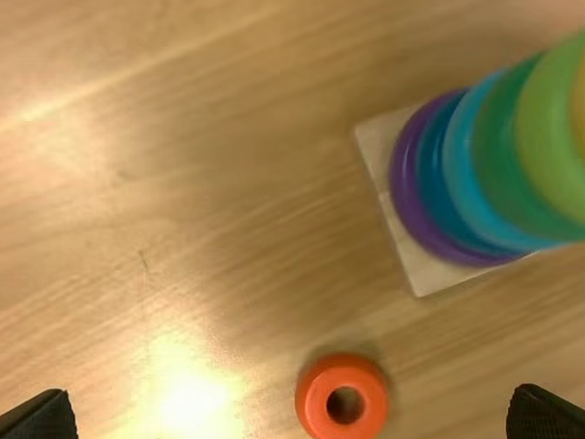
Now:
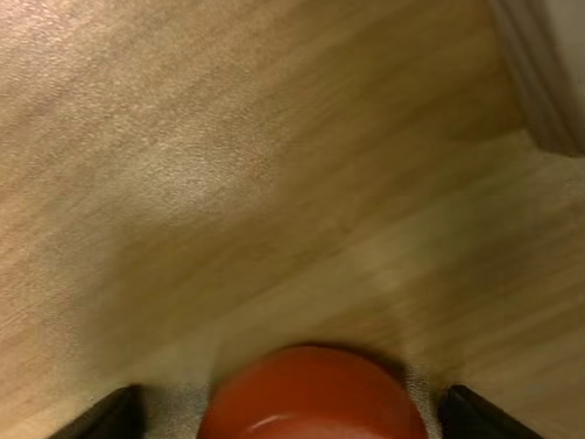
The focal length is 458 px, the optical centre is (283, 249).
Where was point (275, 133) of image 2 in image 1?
[319, 282]
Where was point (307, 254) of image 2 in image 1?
[326, 326]
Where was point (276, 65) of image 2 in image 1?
[322, 260]
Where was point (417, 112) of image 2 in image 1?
[367, 279]
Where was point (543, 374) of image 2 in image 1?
[418, 387]
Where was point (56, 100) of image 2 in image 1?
[248, 264]
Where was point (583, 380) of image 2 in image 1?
[435, 391]
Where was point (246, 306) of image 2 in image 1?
[302, 345]
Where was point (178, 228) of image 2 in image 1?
[281, 312]
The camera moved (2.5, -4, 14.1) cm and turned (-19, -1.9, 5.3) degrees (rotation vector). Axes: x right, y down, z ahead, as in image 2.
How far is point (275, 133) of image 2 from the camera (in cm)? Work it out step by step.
Match in image 1: (319, 282)
Lens distortion: small
Corrected for the turn = (319, 282) rotated by (19, 1.9, -5.3) degrees = (332, 123)
Shift in x = 332 - 275 = 57 px
Pixels from centre = 332 - 283 = 49 px
Depth = (focal length * move right - pixels from centre * move ahead) / shift = (458 * 2.5 - 49 * 14.1) / 57 = (1145 - 690.9) / 57 = 454.1 / 57 = 8.0 cm
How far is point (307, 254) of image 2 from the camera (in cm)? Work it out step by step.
Match in image 1: (326, 326)
Lens distortion: small
Corrected for the turn = (326, 326) rotated by (19, 1.9, -5.3) degrees = (341, 168)
Shift in y = 168 - 254 = -86 px
Pixels from centre = 168 - 249 = -81 px
Depth = (focal length * move down - pixels from centre * move ahead) / shift = (458 * (-4) - (-81) * 14.1) / (-86) = (-1832 - (-1142.1)) / (-86) = -689.9 / (-86) = 8.0 cm
